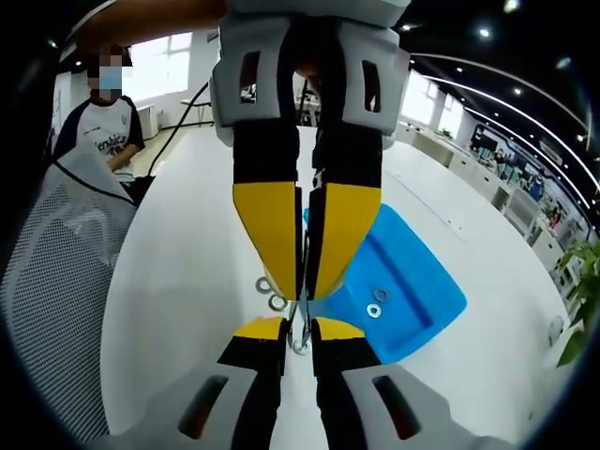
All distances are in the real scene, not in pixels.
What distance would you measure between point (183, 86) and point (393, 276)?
4.79 meters

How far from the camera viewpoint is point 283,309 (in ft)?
0.57

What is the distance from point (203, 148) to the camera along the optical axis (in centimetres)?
46.4

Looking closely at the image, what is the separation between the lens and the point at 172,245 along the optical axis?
0.21 m

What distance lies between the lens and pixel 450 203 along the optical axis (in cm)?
43.4

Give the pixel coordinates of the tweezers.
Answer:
[305, 333]

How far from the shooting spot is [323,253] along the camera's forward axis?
7.1cm

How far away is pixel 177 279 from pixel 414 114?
5.74 m

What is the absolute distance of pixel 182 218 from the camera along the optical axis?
24.4cm

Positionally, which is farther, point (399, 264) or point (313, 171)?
point (313, 171)

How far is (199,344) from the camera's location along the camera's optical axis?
0.429 ft

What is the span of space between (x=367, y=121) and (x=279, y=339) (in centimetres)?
9.6

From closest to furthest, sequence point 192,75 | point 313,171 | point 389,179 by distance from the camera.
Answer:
point 313,171 → point 389,179 → point 192,75

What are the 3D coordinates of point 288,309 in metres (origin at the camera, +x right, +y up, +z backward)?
(-0.013, -0.074, -0.174)

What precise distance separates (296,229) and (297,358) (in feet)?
0.42

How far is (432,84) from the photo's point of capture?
3.42m

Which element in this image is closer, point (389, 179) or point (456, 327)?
point (456, 327)

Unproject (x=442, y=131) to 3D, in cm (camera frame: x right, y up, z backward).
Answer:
(400.4, 278.8, -408.7)
